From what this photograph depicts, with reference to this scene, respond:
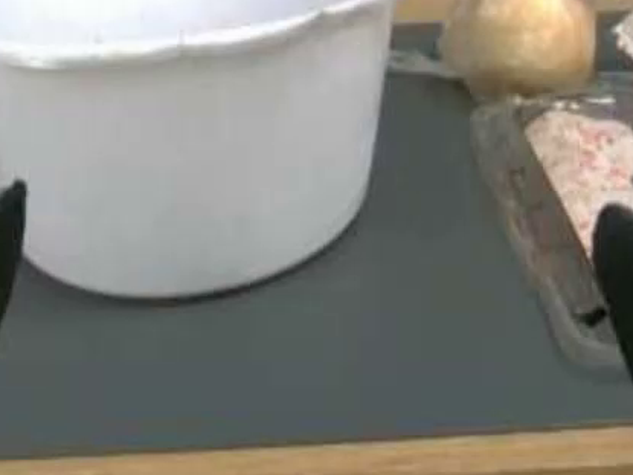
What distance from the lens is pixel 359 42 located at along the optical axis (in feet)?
0.998

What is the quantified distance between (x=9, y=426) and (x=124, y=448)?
4.5 centimetres

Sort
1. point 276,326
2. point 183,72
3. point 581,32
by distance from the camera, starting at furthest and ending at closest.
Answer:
point 581,32 > point 276,326 > point 183,72

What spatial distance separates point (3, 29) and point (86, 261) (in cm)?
14.1

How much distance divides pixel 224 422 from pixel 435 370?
0.264 feet

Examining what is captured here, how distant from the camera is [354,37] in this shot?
0.301 m

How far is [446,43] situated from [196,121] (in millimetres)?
249

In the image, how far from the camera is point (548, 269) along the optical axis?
13.01 inches

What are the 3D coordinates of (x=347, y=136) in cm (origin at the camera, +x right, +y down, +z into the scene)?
(1.3, -3.3, 32.6)

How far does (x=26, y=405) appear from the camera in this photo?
0.881 feet

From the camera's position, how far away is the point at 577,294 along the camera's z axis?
0.317m

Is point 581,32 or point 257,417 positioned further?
point 581,32

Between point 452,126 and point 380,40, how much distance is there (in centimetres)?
13.9

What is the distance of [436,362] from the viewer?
0.943 feet

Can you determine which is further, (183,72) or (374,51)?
(374,51)

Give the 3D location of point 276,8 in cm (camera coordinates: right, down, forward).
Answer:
(-2.4, -10.3, 44.2)

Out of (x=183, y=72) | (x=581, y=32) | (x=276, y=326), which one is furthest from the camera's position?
(x=581, y=32)

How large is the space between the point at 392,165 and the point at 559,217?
93 mm

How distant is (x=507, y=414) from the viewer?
268 mm

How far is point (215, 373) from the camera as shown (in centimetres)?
28.4

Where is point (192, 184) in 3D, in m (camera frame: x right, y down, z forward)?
(-0.049, -0.016, 0.287)

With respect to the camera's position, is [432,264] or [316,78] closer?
[316,78]

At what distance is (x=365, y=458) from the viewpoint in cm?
25.2
